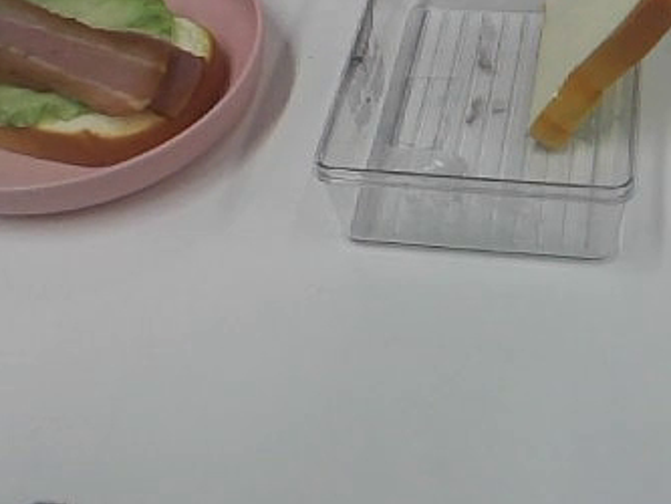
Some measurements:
**Check which of the spot at pixel <406, 99> and the spot at pixel <442, 208> is farther from the camera.**
The spot at pixel <406, 99>

**Taking the spot at pixel <357, 188> as the reference, how far behind it is the spot at pixel <442, 113> in depth?**
76 millimeters

**In this photo, does the spot at pixel <335, 81> lie less than 400 millimeters from the point the shot was taken from?**
Nope

**The spot at pixel <496, 454> and the spot at pixel <589, 57>: how much farther off is the second one?**
57 millimeters

**I need the actual distance from the spot at pixel <589, 57> to the spot at pixel <442, 208>, not the on-screen one.**
92 millimeters

